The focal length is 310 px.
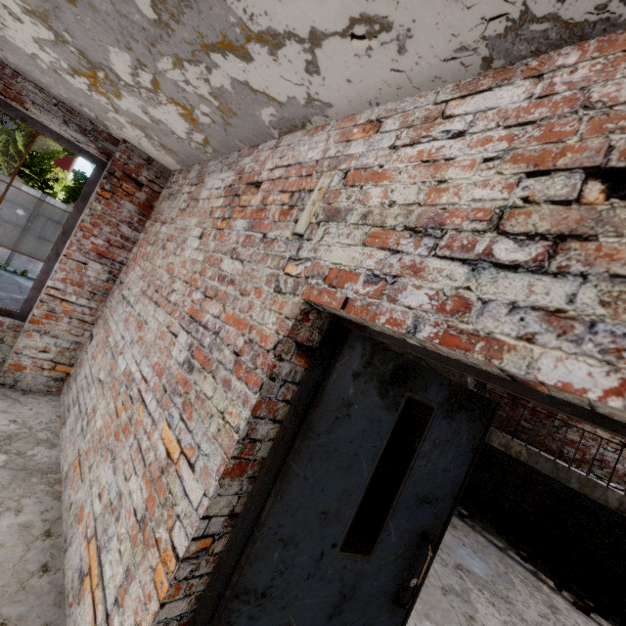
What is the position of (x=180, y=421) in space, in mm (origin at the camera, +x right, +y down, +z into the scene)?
(-726, 592, 1715)

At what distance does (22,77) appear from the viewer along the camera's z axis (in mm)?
3229

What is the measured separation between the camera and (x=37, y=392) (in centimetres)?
379

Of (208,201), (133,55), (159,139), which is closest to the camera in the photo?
(133,55)

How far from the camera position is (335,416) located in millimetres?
1538

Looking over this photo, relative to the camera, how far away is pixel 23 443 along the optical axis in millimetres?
2914

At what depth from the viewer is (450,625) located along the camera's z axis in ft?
10.3

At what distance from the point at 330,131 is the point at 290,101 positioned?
11.4 inches

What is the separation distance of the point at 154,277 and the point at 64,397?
2.08 metres

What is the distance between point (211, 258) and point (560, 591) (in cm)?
724

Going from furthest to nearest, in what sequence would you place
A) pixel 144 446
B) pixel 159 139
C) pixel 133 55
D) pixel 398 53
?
1. pixel 159 139
2. pixel 133 55
3. pixel 144 446
4. pixel 398 53

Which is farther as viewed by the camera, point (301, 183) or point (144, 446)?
point (144, 446)

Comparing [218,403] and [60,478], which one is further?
[60,478]

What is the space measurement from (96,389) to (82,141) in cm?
288

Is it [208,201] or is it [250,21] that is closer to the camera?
[250,21]

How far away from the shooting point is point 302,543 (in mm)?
1553

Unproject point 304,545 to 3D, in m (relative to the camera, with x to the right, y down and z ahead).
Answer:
(-0.04, 1.16, 1.56)

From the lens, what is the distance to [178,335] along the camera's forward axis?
2135 millimetres

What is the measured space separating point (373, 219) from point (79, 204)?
4163 mm

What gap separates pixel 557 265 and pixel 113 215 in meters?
4.45

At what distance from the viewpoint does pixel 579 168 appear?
0.81m

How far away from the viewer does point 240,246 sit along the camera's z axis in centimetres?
198

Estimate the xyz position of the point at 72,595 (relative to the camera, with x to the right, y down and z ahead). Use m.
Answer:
(-1.41, 1.66, 1.84)
